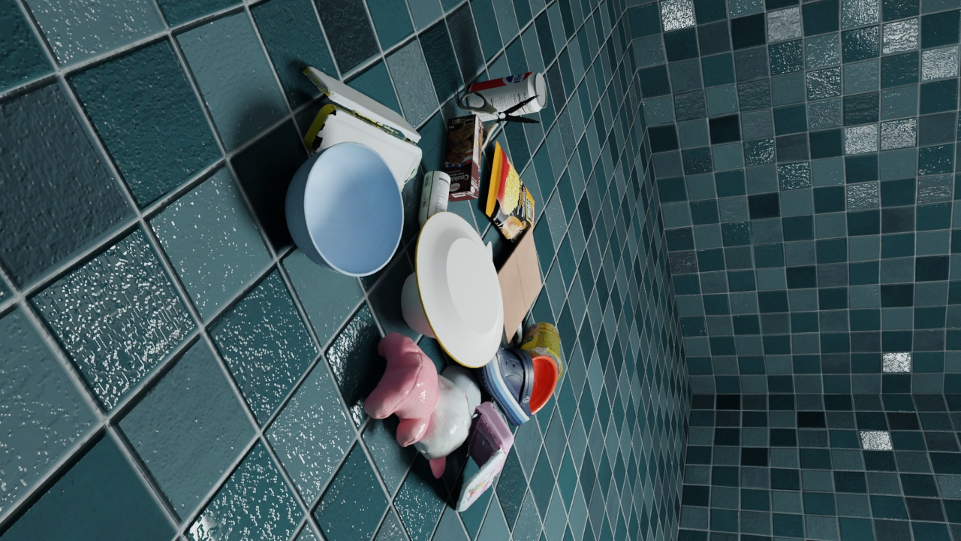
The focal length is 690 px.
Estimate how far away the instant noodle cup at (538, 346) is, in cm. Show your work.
Edges: (524, 335), (564, 370)
Real span across the line of sight ≈ 10.8 cm
Span in the image = √((564 − 524)² + (370 − 335)²) = 53 px
Distance from the camera = focal length × real span ÷ span in the image = 690 × 10.8 ÷ 53 = 140.6 cm
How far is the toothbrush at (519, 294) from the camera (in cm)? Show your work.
Edges: (515, 258), (508, 342)
Real span across the line of sight ≈ 16.8 cm
Span in the image = √((515 − 508)² + (342 − 258)²) = 84 px
Distance from the camera = focal length × real span ÷ span in the image = 690 × 16.8 ÷ 84 = 138.0 cm
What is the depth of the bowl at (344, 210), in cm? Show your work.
Edges: (348, 142), (348, 276)
Real span across the line of sight ≈ 15.1 cm
Span in the image = 276 − 142 = 134 px
Distance from the camera = focal length × real span ÷ span in the image = 690 × 15.1 ÷ 134 = 77.8 cm
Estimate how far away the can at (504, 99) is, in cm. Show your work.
Edges: (462, 105), (546, 87)
Real span across the line of sight ≈ 15.5 cm
Span in the image = √((546 − 462)² + (105 − 87)²) = 86 px
Distance from the camera = focal length × real span ÷ span in the image = 690 × 15.5 ÷ 86 = 124.4 cm
